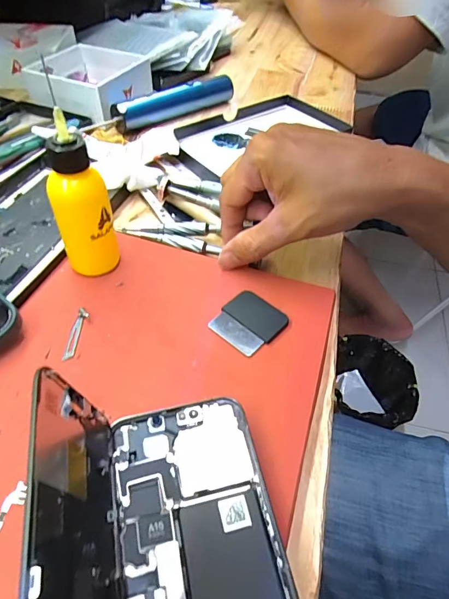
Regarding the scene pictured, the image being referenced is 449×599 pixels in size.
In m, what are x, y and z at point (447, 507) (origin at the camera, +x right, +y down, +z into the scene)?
(0.173, 0.162, 0.309)

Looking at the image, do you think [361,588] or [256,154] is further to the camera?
[361,588]

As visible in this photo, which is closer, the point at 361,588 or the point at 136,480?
the point at 136,480

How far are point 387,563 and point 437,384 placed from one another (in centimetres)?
82.3

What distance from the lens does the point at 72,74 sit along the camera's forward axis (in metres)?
0.49

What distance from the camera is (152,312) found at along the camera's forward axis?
26.7cm

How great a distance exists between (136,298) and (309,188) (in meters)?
0.13

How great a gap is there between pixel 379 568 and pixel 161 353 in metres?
0.24

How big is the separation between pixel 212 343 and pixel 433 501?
22.6cm

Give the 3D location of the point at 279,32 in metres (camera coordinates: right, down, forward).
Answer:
(0.090, -0.439, 0.655)

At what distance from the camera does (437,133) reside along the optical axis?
2.338 ft

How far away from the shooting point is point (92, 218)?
0.820 feet

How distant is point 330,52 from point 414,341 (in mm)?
740

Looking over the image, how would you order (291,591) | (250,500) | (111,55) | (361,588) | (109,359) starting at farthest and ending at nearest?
(111,55), (361,588), (109,359), (250,500), (291,591)

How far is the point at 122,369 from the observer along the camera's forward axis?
23.4 cm

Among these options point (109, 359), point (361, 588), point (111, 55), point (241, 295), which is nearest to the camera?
point (109, 359)

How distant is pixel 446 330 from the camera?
1.02m

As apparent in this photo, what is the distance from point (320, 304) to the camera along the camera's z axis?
28.0 centimetres

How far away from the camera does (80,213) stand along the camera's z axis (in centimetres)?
24.6

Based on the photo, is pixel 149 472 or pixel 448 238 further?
pixel 448 238

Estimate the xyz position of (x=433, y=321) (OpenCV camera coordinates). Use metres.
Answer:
(0.540, 0.056, 1.025)

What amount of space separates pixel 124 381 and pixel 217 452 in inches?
2.68

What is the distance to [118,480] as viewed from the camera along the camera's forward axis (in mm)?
183
